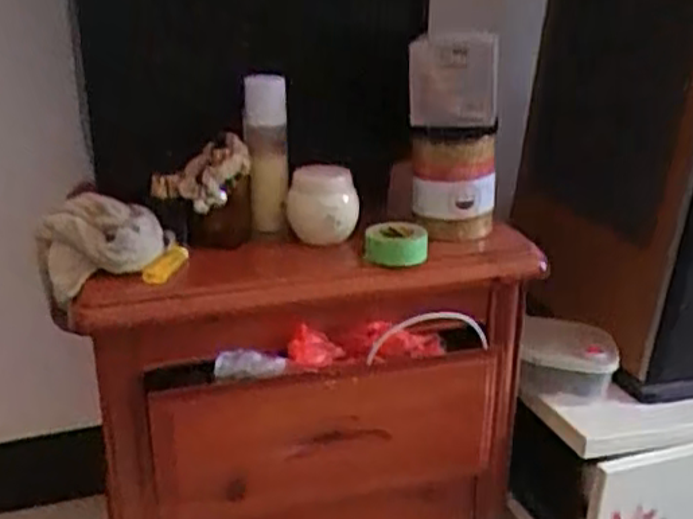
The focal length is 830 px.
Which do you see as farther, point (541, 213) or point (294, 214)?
point (541, 213)

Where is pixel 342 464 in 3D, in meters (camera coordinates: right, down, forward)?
(-0.004, 0.197, 0.794)

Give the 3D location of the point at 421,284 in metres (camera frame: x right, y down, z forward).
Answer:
(0.071, 0.024, 0.790)

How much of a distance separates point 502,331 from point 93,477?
642mm

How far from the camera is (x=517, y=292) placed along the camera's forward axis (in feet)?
2.633

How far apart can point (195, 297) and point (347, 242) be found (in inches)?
7.20

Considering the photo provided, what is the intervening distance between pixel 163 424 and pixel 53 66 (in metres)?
0.435

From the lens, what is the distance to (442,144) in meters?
0.837

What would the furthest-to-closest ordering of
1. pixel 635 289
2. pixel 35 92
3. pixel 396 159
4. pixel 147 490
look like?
pixel 635 289 > pixel 35 92 > pixel 396 159 > pixel 147 490

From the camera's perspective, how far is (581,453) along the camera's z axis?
0.908 m

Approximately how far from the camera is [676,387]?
99.1 cm

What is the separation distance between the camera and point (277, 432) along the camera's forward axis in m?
0.786

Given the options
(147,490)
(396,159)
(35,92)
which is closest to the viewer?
(147,490)

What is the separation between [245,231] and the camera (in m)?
0.826

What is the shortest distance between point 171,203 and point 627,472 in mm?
553

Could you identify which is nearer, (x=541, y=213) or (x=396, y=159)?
(x=396, y=159)

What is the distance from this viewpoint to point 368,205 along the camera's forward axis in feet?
3.379

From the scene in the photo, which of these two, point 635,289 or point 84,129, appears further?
point 635,289

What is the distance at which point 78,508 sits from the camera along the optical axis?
46.16 inches

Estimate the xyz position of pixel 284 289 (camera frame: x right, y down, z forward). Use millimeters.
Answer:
(-58, 28, 775)

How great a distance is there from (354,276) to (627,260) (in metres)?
0.429

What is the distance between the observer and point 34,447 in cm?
114.4

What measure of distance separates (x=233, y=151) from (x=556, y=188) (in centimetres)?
36.1
